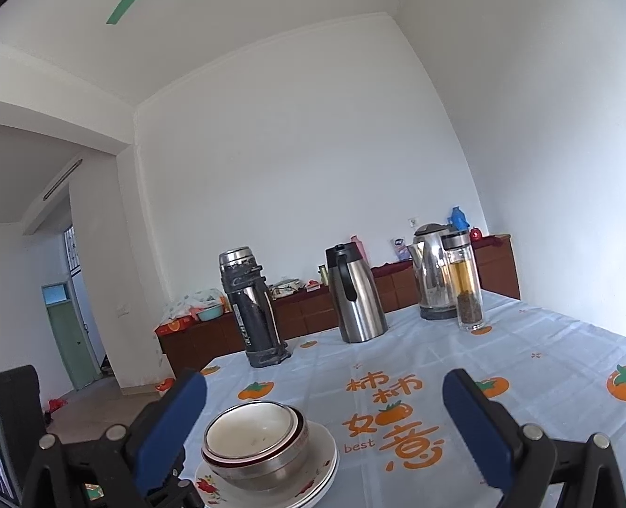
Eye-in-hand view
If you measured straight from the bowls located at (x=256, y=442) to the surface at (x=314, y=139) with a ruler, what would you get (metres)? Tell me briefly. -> Around 2.90 m, point to point.
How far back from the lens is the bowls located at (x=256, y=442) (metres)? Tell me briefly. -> Close to 0.28 m.
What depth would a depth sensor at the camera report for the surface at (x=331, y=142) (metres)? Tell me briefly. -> 2.80 m or so.
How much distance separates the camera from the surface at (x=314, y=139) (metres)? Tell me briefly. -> 2.82 m.
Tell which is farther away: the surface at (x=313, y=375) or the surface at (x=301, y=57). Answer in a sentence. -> The surface at (x=301, y=57) is the farther one.
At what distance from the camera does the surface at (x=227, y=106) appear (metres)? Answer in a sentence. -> Its depth is about 2.94 m.
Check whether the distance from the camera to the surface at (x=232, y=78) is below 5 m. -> Yes
